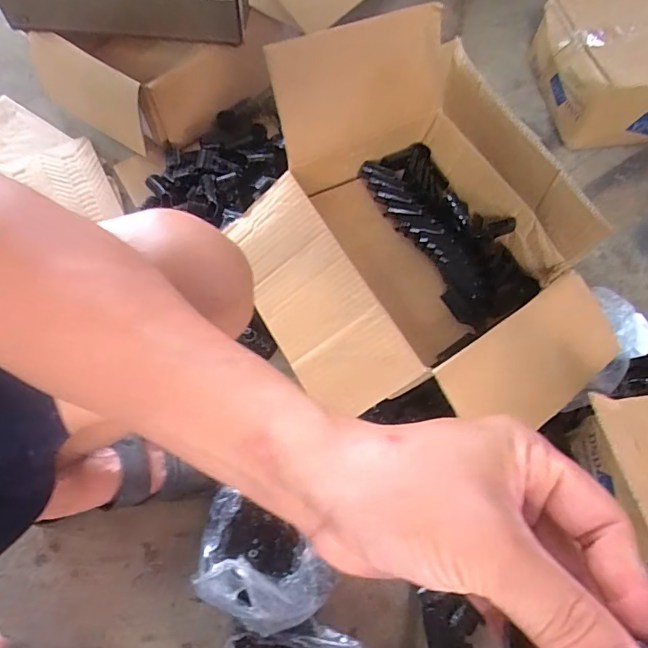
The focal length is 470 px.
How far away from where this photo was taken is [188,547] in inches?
23.95

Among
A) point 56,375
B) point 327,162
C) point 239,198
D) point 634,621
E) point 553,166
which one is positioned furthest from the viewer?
point 239,198

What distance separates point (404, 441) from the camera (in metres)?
0.185

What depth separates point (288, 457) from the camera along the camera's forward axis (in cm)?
19.2

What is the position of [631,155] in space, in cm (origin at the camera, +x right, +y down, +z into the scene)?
(63.2, -34.7, 96.4)

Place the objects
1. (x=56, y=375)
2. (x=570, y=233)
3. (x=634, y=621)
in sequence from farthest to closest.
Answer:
(x=570, y=233) → (x=56, y=375) → (x=634, y=621)

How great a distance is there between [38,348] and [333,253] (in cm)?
38.2

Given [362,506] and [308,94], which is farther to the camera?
[308,94]

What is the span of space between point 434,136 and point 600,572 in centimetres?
67.7

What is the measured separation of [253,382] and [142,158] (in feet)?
2.502

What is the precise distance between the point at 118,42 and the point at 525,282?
30.47 inches

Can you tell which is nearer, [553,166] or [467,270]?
[553,166]

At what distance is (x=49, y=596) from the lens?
573mm

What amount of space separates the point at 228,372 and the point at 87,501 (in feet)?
1.498

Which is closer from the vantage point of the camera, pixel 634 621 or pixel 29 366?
pixel 634 621

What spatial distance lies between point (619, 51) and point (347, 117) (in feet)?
2.506

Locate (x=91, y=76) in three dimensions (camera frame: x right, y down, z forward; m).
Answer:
(-0.410, -0.438, 0.822)

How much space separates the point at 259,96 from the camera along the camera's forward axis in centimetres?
88.3

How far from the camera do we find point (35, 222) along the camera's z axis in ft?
0.789

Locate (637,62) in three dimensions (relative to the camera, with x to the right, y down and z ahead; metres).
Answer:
(0.665, -0.555, 0.995)

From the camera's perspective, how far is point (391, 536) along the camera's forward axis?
6.63 inches

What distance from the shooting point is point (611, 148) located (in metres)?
0.964

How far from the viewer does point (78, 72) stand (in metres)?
0.837
